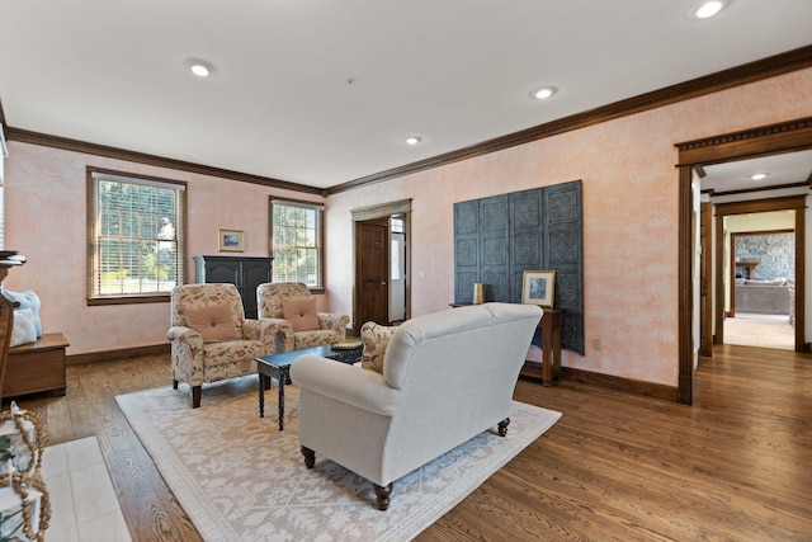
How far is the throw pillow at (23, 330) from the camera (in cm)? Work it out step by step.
Edge pixels: (23, 308), (23, 345)
Real span ≈ 33.5 cm
Span in the image = 345 - 308 = 37 px
Focal length ≈ 370 px
Depth = focal length * real span / span in the image = 370 * 33.5 / 37 = 335.0 cm
